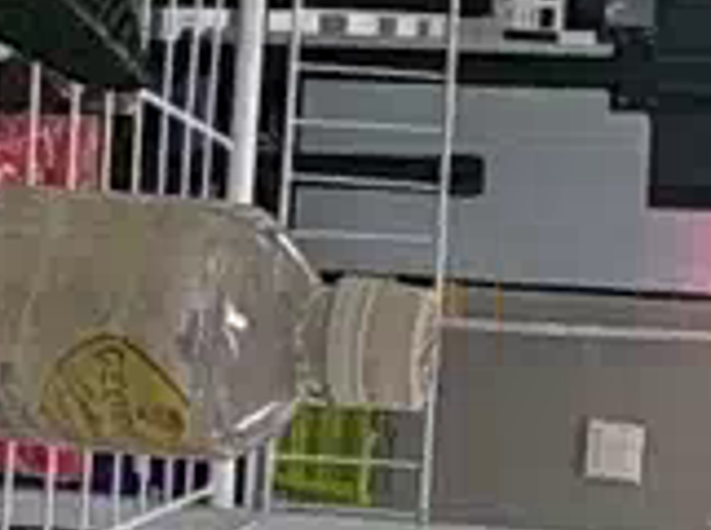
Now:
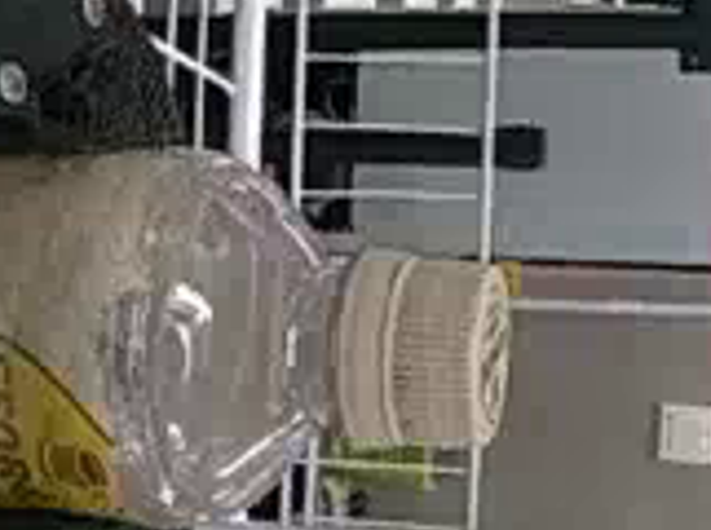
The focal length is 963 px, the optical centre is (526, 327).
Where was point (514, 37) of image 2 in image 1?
[468, 76]
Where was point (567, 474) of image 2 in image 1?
[498, 489]
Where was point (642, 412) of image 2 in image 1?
[572, 429]
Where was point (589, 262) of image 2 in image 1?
[523, 285]
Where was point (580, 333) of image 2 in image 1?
[513, 353]
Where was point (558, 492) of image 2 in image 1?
[489, 506]
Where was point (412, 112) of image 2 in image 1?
[355, 136]
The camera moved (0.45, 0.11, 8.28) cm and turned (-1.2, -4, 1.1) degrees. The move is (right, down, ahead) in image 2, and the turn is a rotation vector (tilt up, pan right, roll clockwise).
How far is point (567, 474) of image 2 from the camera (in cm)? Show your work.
In image 1: (498, 489)
Lens distortion: small
Corrected for the turn = (498, 489) rotated by (1.2, 4, -1.1) degrees = (568, 468)
Parallax in y = 468 − 474 = -6 px, too small to triangulate
Depth by eye ≈ 200.9 cm
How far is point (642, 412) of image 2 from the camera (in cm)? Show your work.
In image 1: (572, 429)
Lens distortion: small
Corrected for the turn = (572, 429) rotated by (1.2, 4, -1.1) degrees = (641, 408)
Parallax in y = 408 − 412 = -4 px, too small to triangulate
Depth by eye ≈ 198.6 cm
